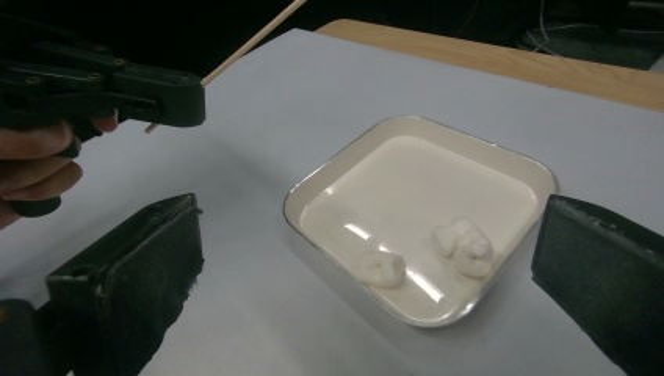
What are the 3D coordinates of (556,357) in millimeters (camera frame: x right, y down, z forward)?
(112, 85, 168)

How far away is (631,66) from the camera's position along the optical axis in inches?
51.09

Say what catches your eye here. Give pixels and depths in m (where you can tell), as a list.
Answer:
- stick [252, 39]
- tray [329, 173]: 0.280 m

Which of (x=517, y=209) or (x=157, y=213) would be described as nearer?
(x=157, y=213)

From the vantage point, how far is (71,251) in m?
0.296

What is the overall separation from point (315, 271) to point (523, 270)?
5.10 inches

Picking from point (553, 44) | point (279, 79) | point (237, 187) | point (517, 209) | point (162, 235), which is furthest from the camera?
point (553, 44)

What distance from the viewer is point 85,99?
0.510 feet

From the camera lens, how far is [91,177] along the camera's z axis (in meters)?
0.372

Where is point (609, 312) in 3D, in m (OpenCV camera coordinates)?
(0.056, 0.025, 0.068)

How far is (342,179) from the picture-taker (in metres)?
0.286

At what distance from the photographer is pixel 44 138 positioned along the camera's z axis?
0.535 ft

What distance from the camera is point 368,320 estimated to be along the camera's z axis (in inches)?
7.93

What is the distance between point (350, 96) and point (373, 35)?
200 millimetres

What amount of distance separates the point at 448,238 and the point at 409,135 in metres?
0.123

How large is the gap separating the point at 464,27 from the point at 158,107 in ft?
4.992

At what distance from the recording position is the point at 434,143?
29.1 cm

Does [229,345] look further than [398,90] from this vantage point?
No
